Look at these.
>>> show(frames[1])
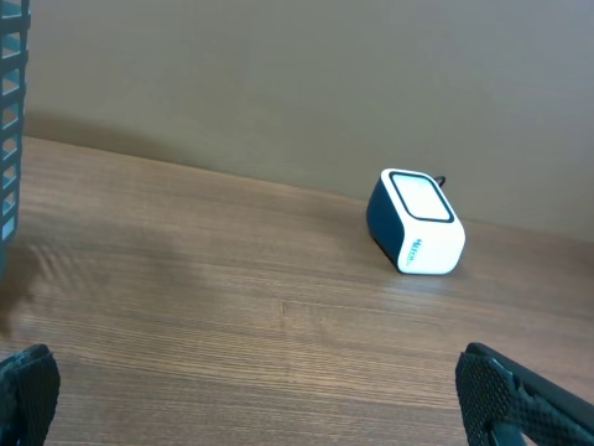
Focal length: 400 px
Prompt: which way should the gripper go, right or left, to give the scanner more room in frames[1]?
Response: Left.

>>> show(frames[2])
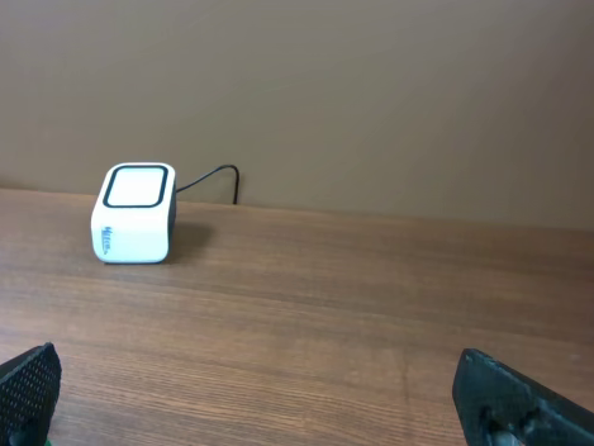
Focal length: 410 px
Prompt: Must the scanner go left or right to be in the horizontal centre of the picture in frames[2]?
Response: Right.

